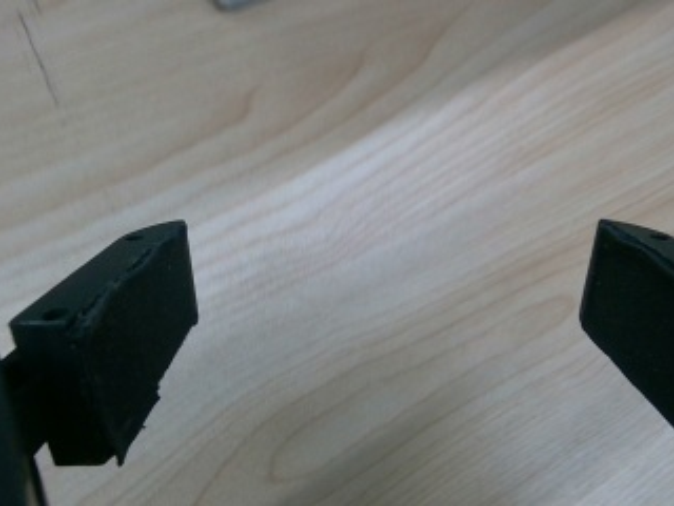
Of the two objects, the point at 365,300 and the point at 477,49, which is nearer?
the point at 365,300

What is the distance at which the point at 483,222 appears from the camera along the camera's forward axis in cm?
15.8

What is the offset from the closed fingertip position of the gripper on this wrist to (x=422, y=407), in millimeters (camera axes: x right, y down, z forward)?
(9, 42, 19)

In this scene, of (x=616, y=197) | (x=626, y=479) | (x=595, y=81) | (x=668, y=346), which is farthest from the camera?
(x=595, y=81)

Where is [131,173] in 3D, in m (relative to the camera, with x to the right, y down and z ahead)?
(-0.074, -0.028, 0.168)

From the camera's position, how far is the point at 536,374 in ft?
0.439

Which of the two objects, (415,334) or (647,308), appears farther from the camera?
(415,334)

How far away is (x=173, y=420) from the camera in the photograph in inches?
5.13

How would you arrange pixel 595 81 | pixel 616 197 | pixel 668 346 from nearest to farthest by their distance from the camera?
pixel 668 346
pixel 616 197
pixel 595 81

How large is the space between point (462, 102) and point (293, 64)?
0.236 feet

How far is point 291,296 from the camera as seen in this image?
0.146m

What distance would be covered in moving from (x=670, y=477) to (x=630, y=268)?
7.9 centimetres

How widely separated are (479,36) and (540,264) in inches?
4.41

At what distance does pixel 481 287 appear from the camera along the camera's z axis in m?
0.147

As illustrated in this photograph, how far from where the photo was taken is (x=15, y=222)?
0.159 meters

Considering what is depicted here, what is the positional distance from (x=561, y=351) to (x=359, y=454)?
0.225 feet

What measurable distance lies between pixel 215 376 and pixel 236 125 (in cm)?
9.5

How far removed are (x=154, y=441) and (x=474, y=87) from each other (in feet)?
0.563

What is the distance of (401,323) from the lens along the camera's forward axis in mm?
142

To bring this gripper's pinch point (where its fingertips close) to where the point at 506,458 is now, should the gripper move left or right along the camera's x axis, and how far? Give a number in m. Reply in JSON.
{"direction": "right", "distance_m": 0.032}

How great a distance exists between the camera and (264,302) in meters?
0.146

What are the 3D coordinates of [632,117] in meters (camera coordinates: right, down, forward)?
(0.120, -0.055, 0.179)

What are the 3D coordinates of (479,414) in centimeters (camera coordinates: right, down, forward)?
(4.1, 4.6, 12.9)

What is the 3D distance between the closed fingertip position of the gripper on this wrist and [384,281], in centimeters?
3.8

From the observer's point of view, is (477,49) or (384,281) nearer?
(384,281)

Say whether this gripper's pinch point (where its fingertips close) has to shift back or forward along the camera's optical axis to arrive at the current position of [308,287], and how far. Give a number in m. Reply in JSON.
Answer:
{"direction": "forward", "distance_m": 0.037}

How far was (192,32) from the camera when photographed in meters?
0.201
